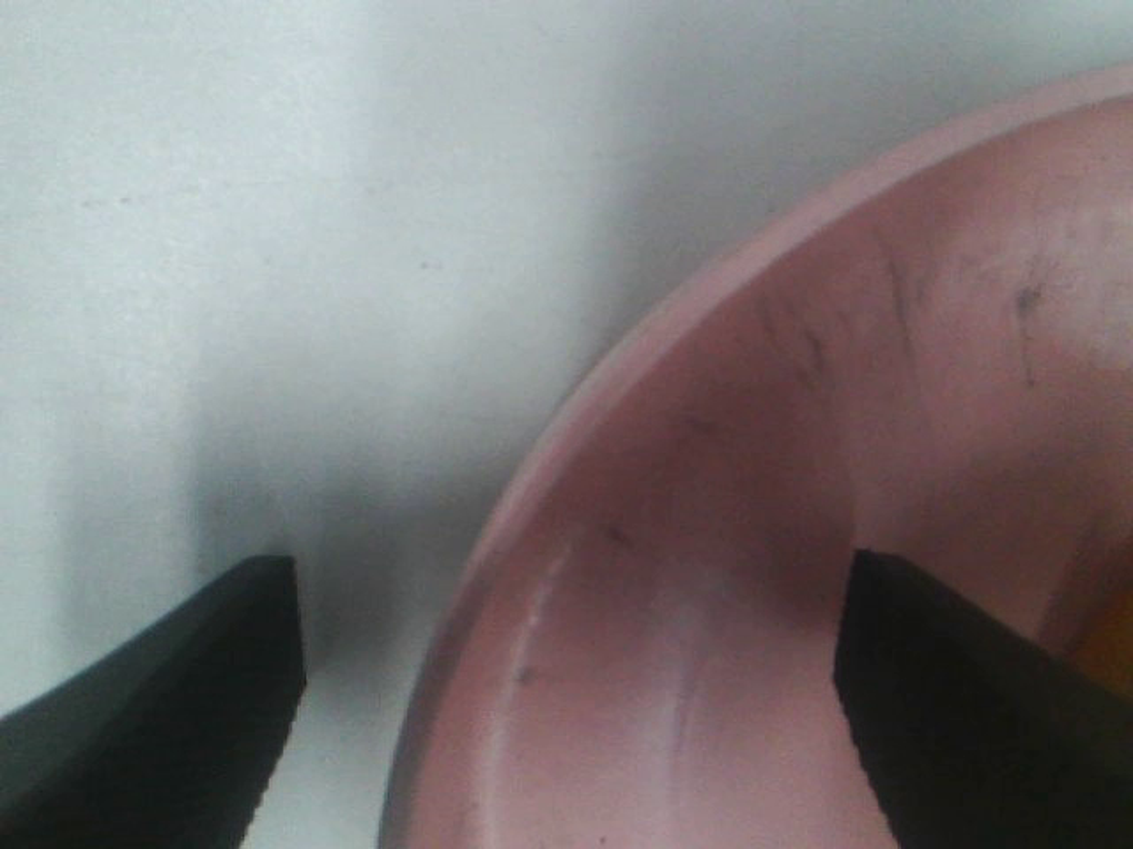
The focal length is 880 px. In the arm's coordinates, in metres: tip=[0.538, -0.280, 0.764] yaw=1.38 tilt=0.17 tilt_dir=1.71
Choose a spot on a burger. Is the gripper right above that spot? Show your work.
Burger: pixel (1109, 632)
Where the gripper would land: (568, 619)
Offset right in the image ≈ 0.077 m
Offset up in the image ≈ -0.004 m
Image right, in the arm's axes = (cos(yaw), sin(yaw)) = (cos(1.38), sin(1.38)) = (0.190, 0.982)
Image up, in the arm's axes = (-sin(yaw), cos(yaw)) = (-0.982, 0.190)
Move = offset right * image right + offset up * image up = 0.077 * (0.190, 0.982) + (-0.004) * (-0.982, 0.190) = (0.019, 0.075) m
New position = tip + move = (0.538, -0.280) + (0.019, 0.075) = (0.557, -0.205) m
Distance to move = sqrt(0.019^2 + 0.075^2) = 0.077 m
Lined up (within 0.02 m)? 0.077 >= 0.02, so no
